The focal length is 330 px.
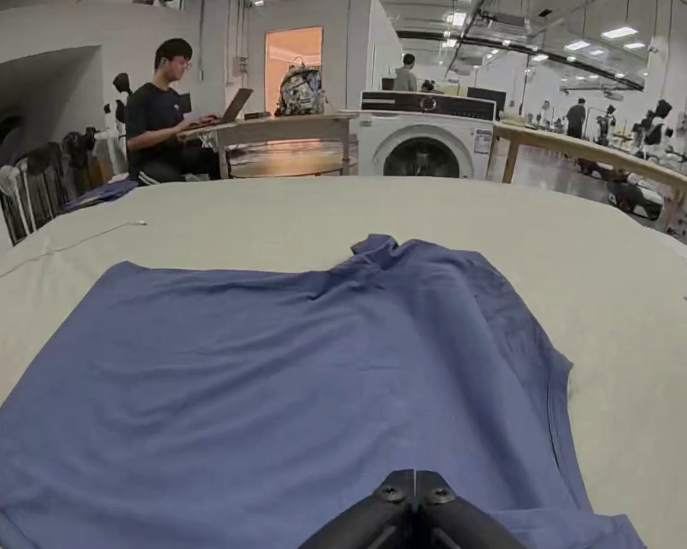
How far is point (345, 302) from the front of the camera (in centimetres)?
37.8

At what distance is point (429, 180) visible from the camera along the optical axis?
3.030ft

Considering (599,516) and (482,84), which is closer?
(599,516)

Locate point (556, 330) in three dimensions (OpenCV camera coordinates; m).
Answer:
(0.241, 0.058, 0.317)

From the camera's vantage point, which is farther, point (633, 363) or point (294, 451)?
point (633, 363)

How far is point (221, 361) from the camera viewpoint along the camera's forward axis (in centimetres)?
31.4

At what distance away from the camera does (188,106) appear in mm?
5045

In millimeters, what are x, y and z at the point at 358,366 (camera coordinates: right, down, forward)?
(13, 84, 297)

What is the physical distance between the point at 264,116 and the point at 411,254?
179.7 cm

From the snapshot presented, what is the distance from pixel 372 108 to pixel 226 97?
536.5 cm

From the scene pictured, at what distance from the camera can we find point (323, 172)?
1724 mm

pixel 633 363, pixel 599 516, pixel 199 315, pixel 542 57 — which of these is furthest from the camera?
pixel 542 57

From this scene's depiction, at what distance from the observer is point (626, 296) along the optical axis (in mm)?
370

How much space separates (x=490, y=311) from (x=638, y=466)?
0.23 m

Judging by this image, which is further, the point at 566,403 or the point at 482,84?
the point at 482,84

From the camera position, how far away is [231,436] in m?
0.24

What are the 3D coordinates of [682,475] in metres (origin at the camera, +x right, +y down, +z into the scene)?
(0.281, 0.162, 0.133)

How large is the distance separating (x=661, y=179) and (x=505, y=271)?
1.57 meters

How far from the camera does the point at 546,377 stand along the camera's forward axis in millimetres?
248

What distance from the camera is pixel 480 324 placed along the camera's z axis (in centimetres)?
29.8

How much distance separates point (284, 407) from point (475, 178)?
1431 mm

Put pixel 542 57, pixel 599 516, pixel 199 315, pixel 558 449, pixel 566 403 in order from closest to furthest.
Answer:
pixel 599 516 → pixel 558 449 → pixel 566 403 → pixel 199 315 → pixel 542 57

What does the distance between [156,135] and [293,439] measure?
75.18 inches
